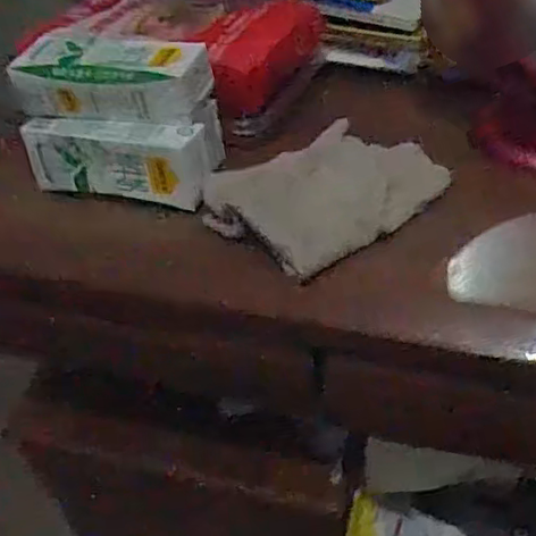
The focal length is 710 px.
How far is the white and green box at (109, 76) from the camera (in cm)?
46.9
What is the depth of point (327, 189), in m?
0.442
